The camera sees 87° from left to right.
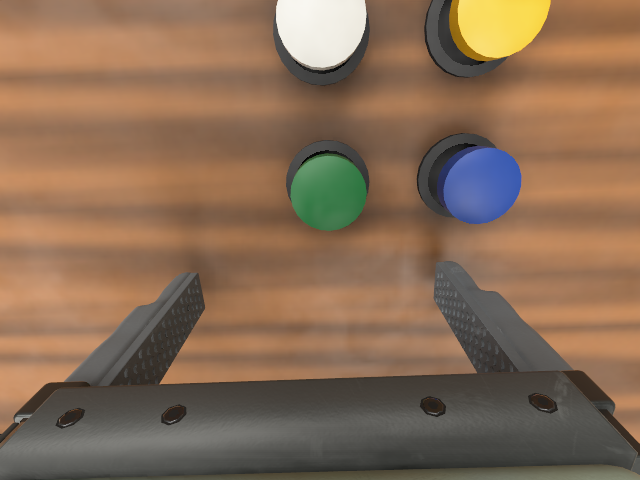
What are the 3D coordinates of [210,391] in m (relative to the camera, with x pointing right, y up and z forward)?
(-0.023, -0.032, 0.072)

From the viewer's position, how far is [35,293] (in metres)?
0.178

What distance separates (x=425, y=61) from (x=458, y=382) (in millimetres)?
125

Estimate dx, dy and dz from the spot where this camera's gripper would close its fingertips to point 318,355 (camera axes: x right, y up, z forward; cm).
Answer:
(0.0, -4.3, 2.9)

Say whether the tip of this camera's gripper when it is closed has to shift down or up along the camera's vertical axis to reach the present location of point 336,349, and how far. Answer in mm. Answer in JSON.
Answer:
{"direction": "down", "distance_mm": 40}

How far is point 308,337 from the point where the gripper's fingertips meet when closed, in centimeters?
4.1

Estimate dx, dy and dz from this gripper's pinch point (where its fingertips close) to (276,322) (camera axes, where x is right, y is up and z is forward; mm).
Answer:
(-22, -23, 21)

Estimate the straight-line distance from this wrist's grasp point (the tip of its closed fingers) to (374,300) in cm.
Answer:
3.6

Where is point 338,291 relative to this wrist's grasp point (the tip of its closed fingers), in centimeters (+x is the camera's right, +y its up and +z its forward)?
(1.1, -0.5, 1.5)

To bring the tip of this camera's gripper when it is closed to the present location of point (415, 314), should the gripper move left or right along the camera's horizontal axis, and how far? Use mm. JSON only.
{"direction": "right", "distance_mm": 52}

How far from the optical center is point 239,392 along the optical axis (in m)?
0.071

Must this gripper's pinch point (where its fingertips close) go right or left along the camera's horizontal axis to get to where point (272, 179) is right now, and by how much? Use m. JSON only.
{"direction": "left", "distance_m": 0.021}

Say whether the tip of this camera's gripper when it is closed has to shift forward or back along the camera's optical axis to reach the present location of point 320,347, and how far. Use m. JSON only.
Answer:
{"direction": "forward", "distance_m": 0.027}

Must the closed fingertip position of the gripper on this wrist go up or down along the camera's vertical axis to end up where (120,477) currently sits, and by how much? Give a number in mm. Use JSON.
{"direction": "down", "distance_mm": 18}

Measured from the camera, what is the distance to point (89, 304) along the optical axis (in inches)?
7.11

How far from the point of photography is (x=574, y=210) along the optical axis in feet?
0.528

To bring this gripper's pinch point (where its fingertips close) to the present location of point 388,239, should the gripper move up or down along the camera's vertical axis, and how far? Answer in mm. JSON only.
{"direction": "up", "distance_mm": 22}

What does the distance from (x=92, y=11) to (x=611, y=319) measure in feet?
0.931

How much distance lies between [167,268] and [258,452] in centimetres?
13.5

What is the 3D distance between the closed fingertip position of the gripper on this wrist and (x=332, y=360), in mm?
56
